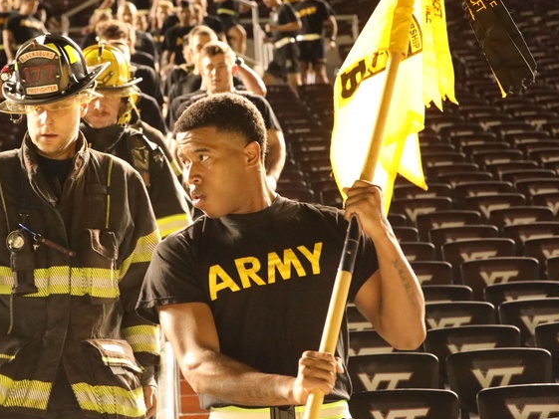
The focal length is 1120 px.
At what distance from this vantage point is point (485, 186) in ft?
36.0

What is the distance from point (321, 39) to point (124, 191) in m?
12.5

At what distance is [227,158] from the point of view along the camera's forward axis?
120 inches

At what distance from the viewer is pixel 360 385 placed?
5971 millimetres

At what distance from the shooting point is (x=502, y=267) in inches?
322

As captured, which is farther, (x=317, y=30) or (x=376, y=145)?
(x=317, y=30)

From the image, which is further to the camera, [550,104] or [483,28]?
[550,104]

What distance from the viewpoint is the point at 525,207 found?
10008 millimetres

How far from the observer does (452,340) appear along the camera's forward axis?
6.52 m

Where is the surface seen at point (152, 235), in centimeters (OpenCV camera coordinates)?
(-42, 9, 374)

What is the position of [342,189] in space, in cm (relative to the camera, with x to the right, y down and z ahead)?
(19, -6, 339)

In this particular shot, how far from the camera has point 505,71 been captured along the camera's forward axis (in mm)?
3836

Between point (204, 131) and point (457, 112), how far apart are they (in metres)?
12.3

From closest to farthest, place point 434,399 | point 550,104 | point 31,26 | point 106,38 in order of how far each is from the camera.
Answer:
point 434,399
point 106,38
point 31,26
point 550,104

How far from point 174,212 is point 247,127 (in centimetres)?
173

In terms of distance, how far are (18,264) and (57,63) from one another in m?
0.69

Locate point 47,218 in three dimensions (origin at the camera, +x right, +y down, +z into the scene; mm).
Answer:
(-746, 29, 3559)

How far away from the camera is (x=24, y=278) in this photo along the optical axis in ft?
11.3

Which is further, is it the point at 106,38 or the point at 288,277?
the point at 106,38

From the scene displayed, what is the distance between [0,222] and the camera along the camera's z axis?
3.53 metres

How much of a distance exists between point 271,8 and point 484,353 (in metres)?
11.1

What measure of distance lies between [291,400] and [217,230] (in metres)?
0.57

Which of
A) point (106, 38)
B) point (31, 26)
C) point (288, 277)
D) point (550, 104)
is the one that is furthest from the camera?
point (550, 104)
